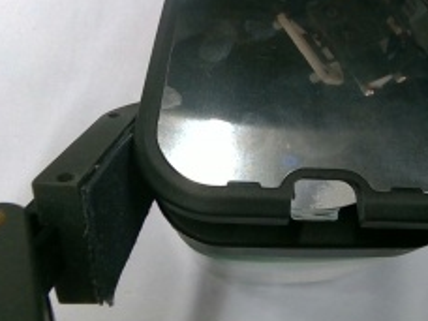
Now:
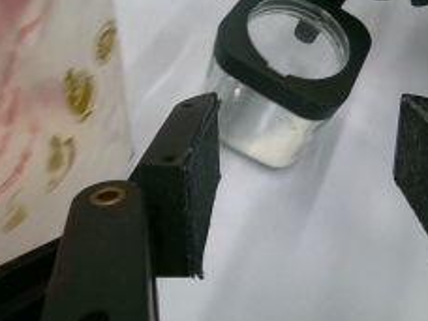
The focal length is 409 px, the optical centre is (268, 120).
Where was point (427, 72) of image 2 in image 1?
out of view
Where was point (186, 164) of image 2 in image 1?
on the gripper
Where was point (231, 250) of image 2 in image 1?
out of view
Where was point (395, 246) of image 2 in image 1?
out of view
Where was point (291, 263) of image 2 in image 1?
out of view
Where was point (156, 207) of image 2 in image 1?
on the gripper
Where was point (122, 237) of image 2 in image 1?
on the gripper
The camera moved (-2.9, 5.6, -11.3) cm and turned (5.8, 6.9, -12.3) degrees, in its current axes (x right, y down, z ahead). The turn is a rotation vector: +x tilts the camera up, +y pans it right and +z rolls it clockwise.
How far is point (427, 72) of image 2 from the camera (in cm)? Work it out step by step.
Same point in image 1: out of view, so can't triangulate
Depth ≈ 35.1 cm
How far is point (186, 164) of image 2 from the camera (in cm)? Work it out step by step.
Same point in image 1: it moves with the camera, so can't triangulate
Depth ≈ 7.7 cm
